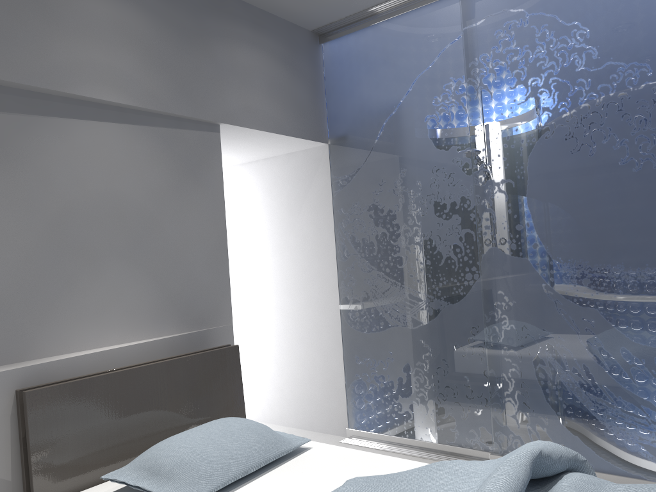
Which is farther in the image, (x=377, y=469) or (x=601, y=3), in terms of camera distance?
(x=601, y=3)

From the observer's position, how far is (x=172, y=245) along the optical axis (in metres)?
2.83

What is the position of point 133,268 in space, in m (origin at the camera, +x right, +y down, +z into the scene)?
(-0.91, 0.11, 2.66)

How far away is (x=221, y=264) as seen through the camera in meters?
3.08

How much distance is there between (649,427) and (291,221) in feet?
8.21

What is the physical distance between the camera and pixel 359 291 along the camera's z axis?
373 centimetres

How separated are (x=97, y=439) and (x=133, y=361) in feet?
1.30

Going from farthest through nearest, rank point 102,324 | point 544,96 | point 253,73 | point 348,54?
1. point 348,54
2. point 253,73
3. point 544,96
4. point 102,324

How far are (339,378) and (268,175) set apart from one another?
1567mm

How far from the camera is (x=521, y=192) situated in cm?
302

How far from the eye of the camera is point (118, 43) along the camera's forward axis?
262 cm

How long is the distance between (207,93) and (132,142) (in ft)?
1.79

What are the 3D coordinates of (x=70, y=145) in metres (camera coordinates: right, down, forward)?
(-1.11, -0.44, 2.46)

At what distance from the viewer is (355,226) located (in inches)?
147

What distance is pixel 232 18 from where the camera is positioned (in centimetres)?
322

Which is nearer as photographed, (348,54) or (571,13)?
(571,13)

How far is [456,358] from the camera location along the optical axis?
3.31 metres

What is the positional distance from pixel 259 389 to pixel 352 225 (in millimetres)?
1551

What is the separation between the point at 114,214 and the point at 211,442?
44.5 inches

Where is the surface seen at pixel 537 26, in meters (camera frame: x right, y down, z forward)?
(1.09, -1.14, 2.94)

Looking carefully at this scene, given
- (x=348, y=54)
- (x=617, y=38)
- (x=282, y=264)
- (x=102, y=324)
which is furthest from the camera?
(x=282, y=264)

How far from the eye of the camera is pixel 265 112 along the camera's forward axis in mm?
3392

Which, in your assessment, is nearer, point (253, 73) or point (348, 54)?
point (253, 73)
